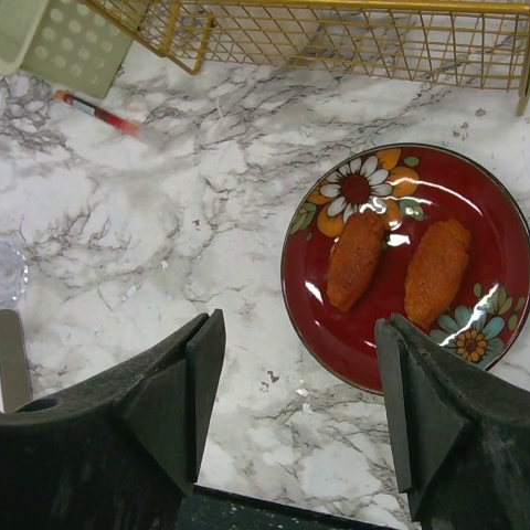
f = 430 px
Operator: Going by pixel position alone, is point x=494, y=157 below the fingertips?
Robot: No.
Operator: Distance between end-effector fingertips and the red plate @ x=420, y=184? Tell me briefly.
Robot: 0.165m in a straight line.
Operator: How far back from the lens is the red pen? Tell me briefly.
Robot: About 0.378m from the camera.
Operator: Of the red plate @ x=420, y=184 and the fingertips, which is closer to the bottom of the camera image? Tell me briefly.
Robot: The fingertips are closer to the bottom edge than the red plate @ x=420, y=184.
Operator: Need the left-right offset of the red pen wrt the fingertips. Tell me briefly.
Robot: That's 0.150m left.
